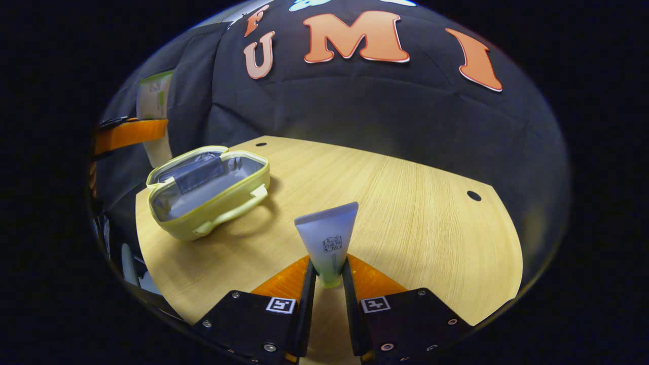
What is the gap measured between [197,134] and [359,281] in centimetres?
125.6

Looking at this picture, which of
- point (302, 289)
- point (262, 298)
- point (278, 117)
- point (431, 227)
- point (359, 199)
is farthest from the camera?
point (278, 117)

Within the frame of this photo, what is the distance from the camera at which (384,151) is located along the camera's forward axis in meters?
0.56

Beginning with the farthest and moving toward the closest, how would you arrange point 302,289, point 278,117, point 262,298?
point 278,117 → point 302,289 → point 262,298

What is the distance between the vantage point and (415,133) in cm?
45.5

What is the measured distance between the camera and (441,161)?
462 mm

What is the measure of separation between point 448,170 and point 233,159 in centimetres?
71.2

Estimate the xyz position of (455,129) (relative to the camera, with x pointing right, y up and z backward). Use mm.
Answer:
(409, 208, -361)

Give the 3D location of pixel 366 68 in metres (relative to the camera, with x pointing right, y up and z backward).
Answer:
(0.130, 0.433, -0.376)

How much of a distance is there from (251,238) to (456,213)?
436 millimetres

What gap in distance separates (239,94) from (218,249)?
91.5 centimetres

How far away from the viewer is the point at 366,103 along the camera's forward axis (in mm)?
471

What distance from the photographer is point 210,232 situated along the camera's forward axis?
24.2 cm

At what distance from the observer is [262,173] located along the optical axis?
297mm

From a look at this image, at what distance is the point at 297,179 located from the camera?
1.360ft

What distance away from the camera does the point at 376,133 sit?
0.53m

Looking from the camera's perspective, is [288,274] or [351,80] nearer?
[288,274]

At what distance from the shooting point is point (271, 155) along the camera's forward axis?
558 mm

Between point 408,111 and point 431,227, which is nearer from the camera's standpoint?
point 431,227

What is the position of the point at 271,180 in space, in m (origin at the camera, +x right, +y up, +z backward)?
(-0.143, 0.019, -0.410)

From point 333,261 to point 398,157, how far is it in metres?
0.54

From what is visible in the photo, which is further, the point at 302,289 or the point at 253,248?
the point at 253,248

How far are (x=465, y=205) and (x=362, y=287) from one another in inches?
16.04
